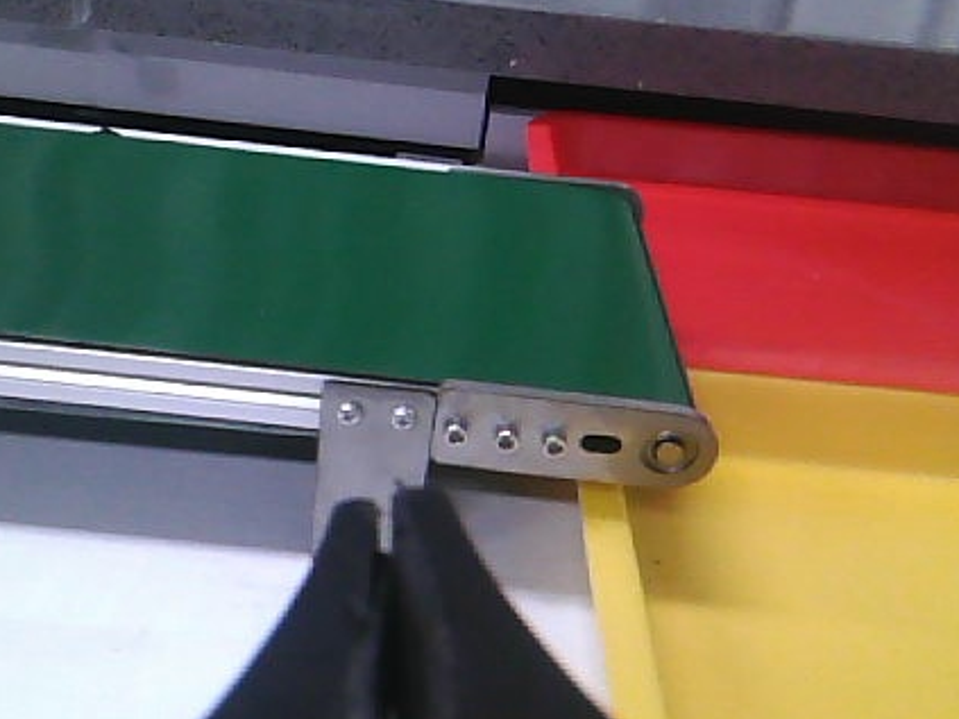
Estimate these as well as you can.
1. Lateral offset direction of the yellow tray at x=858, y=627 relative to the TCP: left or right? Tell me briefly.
Hmm, right.
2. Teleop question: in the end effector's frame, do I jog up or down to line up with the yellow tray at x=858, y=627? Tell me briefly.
Shift down.
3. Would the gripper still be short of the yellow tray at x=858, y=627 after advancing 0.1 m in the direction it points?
Yes
